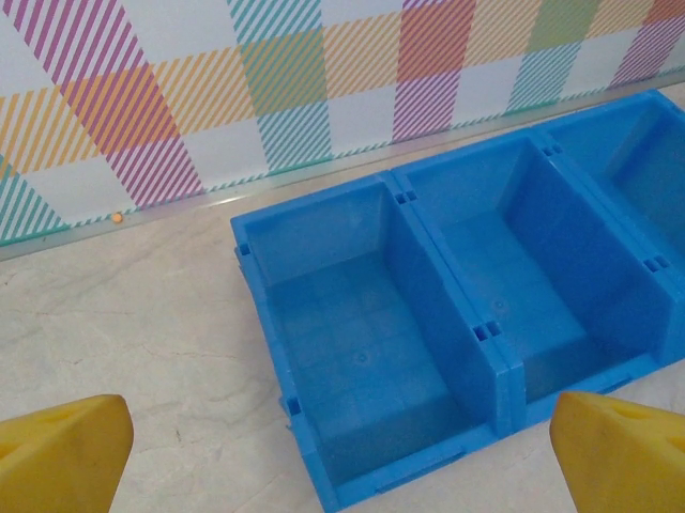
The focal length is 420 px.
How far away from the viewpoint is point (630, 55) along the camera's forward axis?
1.948 feet

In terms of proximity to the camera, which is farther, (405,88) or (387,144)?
(387,144)

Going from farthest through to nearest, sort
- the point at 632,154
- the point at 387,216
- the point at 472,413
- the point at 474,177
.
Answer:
the point at 632,154
the point at 474,177
the point at 387,216
the point at 472,413

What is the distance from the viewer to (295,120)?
0.508 metres

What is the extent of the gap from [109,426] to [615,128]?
21.04 inches

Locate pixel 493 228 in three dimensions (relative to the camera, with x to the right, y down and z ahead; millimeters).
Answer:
(181, -34, 481)

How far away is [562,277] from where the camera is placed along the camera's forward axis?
1.385 ft

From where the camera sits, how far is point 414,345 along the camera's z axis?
41.2cm

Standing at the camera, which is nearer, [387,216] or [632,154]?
[387,216]

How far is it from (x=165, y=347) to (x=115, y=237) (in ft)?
0.542

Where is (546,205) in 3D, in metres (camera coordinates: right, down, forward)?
(0.207, -0.052, 0.413)

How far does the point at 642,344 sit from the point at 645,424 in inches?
13.71

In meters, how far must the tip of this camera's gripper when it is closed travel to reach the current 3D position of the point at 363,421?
0.306

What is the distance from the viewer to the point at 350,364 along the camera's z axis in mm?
404

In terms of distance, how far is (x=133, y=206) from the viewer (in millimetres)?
535

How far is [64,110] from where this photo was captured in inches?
16.24

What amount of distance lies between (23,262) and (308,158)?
36.5cm

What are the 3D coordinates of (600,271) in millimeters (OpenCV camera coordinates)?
(235, 13, 370)

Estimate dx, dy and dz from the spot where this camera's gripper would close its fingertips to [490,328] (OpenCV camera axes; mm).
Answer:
(111, 16, 212)

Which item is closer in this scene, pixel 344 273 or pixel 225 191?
pixel 344 273

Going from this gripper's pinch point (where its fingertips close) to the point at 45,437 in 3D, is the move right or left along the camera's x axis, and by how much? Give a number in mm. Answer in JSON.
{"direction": "left", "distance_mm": 50}

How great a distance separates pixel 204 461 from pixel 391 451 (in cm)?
16.3

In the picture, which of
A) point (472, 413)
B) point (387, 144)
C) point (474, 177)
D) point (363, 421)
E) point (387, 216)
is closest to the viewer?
point (472, 413)

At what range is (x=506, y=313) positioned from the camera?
426 mm

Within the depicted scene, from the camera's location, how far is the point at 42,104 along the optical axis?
0.401m

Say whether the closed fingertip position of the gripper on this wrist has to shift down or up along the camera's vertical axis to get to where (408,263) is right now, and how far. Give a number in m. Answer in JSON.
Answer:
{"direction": "up", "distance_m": 0.030}

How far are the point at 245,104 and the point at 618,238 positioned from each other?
15.34 inches
